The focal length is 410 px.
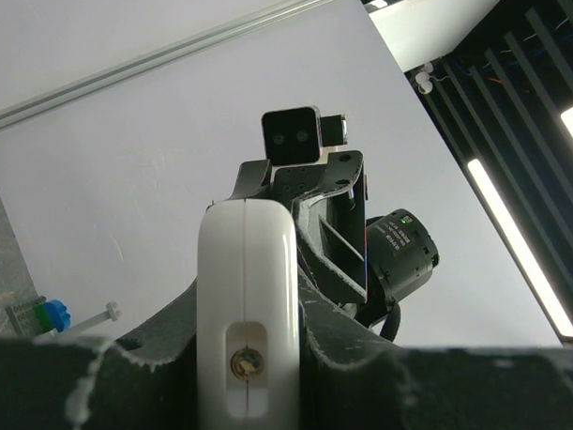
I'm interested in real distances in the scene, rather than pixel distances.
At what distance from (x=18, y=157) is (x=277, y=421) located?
3.172 feet

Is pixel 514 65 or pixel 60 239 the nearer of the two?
pixel 60 239

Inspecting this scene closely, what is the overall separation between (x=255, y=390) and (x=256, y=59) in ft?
3.17

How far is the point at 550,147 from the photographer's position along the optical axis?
81.98 inches

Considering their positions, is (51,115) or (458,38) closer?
(51,115)

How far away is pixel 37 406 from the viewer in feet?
0.11

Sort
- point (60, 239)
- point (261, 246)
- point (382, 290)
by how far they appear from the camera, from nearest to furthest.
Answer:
point (261, 246), point (382, 290), point (60, 239)

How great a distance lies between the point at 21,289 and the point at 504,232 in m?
2.53

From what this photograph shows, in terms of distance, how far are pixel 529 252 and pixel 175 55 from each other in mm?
2370

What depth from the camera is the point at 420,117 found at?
3.178 ft

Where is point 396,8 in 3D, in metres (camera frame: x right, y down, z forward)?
(0.406, -0.769, 1.531)

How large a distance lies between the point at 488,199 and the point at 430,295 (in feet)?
6.29

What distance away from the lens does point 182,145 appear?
0.88 m

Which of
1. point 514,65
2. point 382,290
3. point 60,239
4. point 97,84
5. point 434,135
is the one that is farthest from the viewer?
point 514,65

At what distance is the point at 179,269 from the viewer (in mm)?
828

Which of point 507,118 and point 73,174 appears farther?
point 507,118

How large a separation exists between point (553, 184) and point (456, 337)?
1734 mm

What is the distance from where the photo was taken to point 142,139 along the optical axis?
873 mm

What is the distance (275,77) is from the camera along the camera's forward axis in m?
0.94

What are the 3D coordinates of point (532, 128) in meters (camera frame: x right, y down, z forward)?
(1.227, -0.436, 2.105)

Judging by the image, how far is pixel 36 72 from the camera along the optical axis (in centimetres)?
77.0

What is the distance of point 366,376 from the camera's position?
4.2cm

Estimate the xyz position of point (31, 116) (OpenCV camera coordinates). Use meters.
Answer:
(-0.562, -0.216, 0.844)
